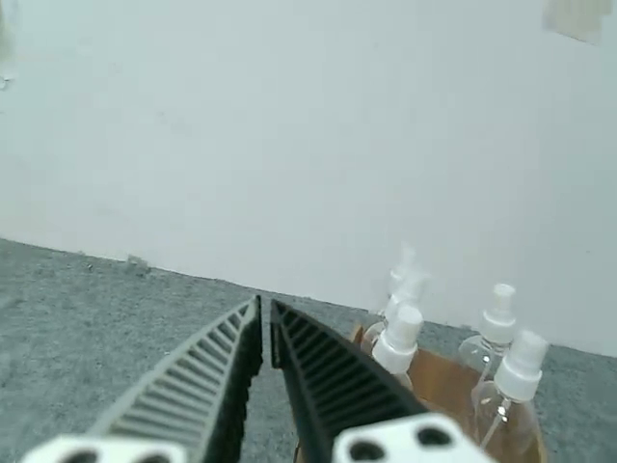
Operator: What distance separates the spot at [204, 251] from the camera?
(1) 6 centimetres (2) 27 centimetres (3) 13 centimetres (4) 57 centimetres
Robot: 4
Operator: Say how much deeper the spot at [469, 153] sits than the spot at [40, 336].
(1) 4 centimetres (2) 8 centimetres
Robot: 2
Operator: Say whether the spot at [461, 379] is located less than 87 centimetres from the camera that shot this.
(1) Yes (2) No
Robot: 1
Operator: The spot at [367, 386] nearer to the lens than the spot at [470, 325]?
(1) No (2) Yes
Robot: 2
